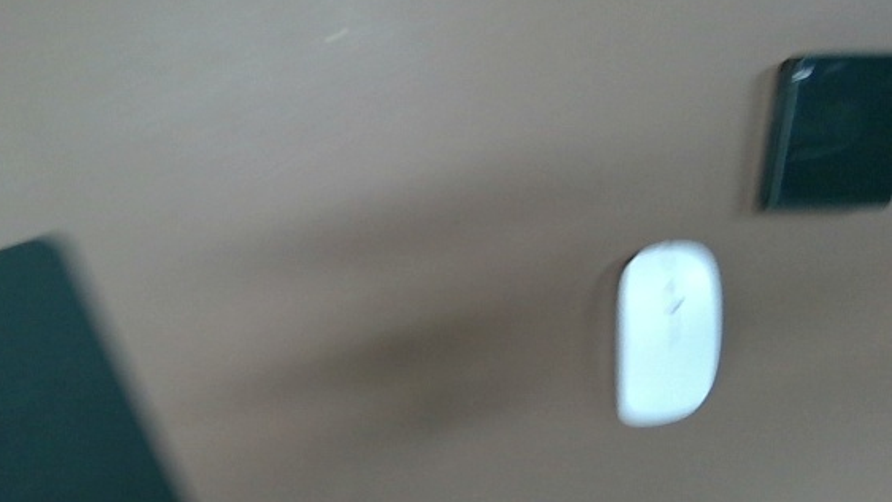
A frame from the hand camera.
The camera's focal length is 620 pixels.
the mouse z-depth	373 mm
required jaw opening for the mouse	65 mm
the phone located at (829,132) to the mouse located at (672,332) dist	142 mm
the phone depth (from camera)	349 mm
